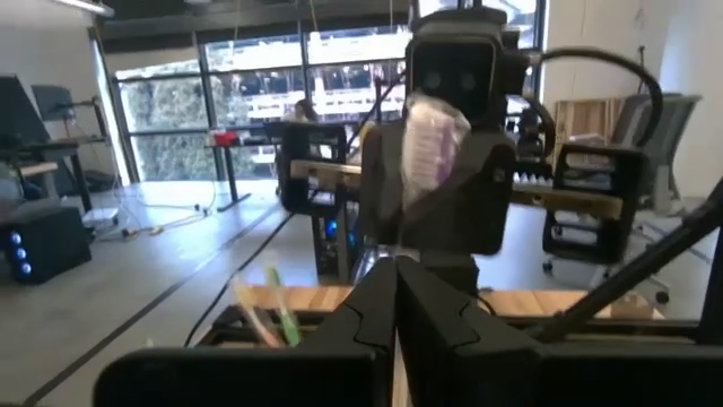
Please identify which of the surface at (598, 308) and the surface at (70, 262) is nearest the camera. Tell me briefly. I'd say the surface at (598, 308).
what is distance of the surface at (146, 221) to the camera
Tell me briefly. Its depth is about 3.90 m.
From the camera, how far is the surface at (166, 306)? Tell me briefly. About 2.34 m from the camera.
Compute the depth of the surface at (472, 75) in camera coordinates. Tell me briefly. Around 0.19 m.
Report the depth value at the surface at (26, 248). Tell me briefly. Roughly 2.69 m from the viewpoint.
the depth at the surface at (95, 124)? Tell me briefly. It's 3.85 m away.
Distance from the surface at (598, 308) to the surface at (472, 75)? Tell me briefly. Looks like 0.46 m.
How far is the surface at (26, 248) to the surface at (95, 124)? Tell me briefly. approx 1.69 m
